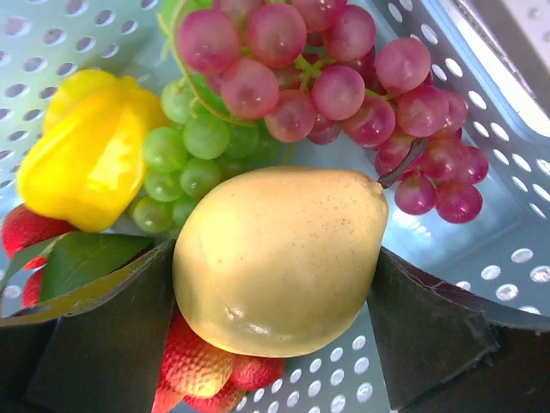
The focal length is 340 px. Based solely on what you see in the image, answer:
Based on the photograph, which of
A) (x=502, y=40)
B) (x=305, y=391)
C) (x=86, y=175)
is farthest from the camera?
(x=305, y=391)

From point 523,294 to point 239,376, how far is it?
0.462 ft

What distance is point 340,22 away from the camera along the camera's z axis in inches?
4.17

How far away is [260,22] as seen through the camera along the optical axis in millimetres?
97

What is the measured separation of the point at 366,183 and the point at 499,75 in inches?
1.96

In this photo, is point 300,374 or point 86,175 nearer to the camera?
point 86,175

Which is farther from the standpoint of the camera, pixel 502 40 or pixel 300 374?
pixel 300 374

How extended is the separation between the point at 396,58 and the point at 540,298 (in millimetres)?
106

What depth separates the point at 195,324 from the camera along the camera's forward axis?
111 mm

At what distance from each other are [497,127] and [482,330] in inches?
3.50

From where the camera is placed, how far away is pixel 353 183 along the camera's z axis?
115mm

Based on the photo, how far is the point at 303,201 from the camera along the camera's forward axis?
0.11m

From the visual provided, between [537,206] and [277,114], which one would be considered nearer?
[277,114]

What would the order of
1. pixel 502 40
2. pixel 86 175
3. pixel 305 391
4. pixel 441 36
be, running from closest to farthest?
pixel 502 40 → pixel 441 36 → pixel 86 175 → pixel 305 391

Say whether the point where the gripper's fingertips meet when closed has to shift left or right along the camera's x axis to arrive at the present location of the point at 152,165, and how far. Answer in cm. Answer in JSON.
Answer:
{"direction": "left", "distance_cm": 4.5}

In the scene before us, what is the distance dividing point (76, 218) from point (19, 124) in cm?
5.5

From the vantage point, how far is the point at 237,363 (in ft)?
0.59

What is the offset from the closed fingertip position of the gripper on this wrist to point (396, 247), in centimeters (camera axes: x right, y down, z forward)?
(6.8, 0.5, 3.2)

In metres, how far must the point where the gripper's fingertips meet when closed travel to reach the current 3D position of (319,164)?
0.05

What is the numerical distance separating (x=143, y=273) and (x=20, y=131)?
11.4cm

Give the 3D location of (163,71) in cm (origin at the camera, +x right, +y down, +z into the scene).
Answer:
(-5.7, -7.0, 17.2)

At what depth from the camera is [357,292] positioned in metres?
0.11

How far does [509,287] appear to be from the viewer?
141 millimetres

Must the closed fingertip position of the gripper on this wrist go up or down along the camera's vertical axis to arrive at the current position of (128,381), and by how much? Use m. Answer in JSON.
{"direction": "down", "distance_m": 0.032}

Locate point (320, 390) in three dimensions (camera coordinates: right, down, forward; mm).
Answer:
(23, 94, 171)

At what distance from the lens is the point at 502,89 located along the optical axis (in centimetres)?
10.2

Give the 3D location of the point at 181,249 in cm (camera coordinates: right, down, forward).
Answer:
(-3.2, 1.4, 11.4)
